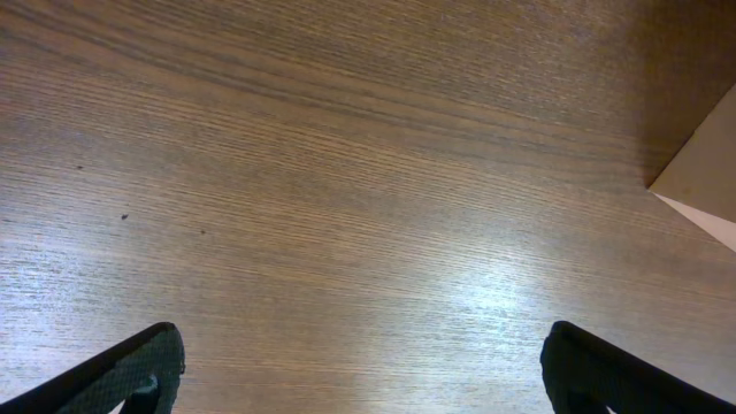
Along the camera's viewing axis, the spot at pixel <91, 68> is 17.6cm out.
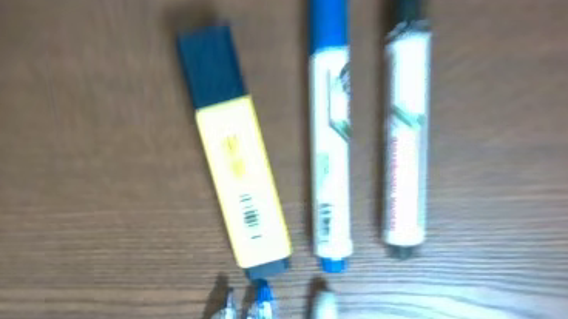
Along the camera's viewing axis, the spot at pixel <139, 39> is 22.5cm out.
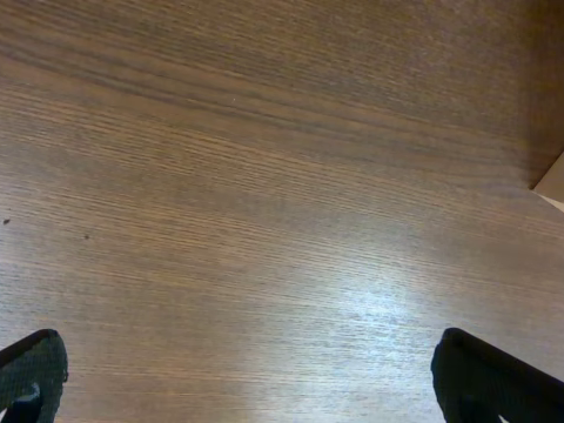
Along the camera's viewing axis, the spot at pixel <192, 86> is 19.2cm out.
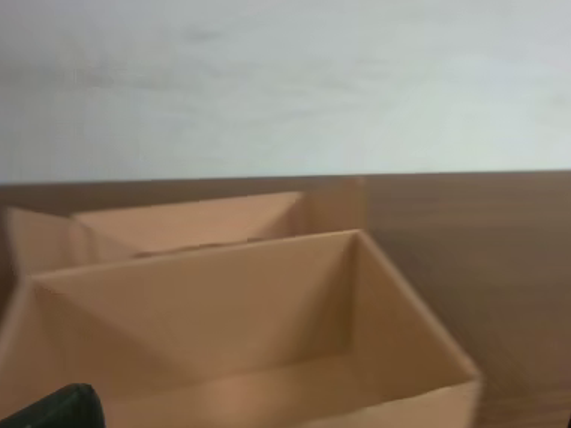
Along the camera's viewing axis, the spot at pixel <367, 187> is 60.2cm out.
